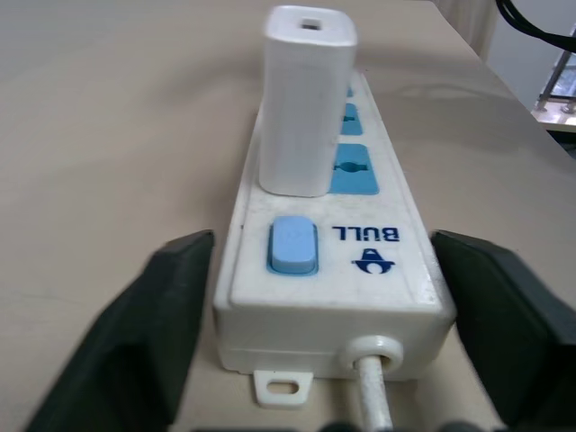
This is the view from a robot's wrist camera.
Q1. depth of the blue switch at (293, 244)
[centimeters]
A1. 9.2 centimeters from the camera.

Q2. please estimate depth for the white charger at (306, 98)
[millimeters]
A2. That's 87 millimeters.

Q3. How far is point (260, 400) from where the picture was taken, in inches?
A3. 3.7 inches.

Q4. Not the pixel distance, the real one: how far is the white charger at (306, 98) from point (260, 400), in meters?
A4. Roughly 0.080 meters in a straight line.

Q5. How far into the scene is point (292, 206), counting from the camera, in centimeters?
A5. 10.7 centimeters or so.

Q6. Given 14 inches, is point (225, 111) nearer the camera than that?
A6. Yes.

